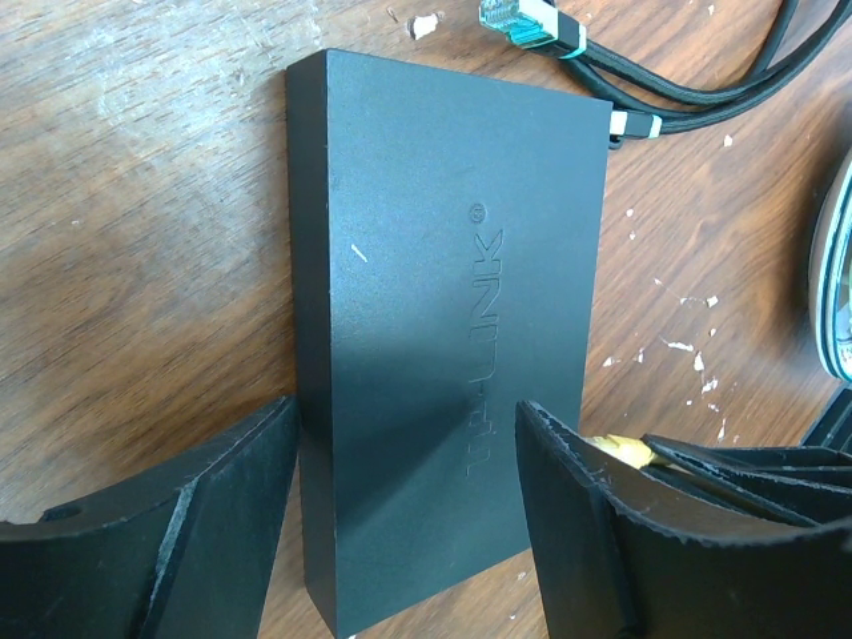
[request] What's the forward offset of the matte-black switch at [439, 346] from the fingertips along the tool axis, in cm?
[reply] 1.0 centimetres along the approach axis.
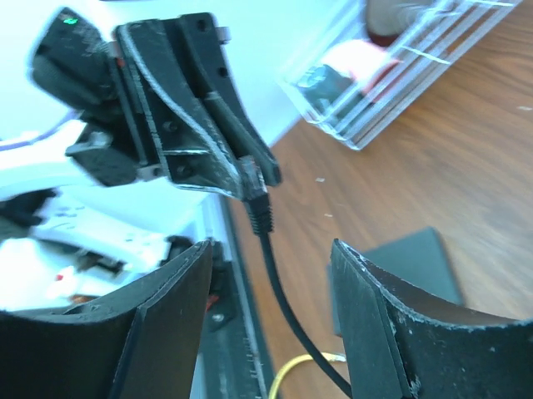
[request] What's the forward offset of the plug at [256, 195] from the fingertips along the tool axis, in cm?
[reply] 2.8 centimetres along the approach axis.
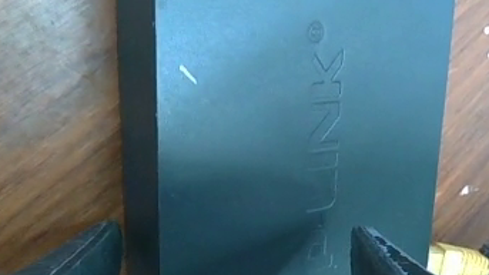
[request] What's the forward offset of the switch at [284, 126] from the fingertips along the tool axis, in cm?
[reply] 1.8 centimetres along the approach axis.
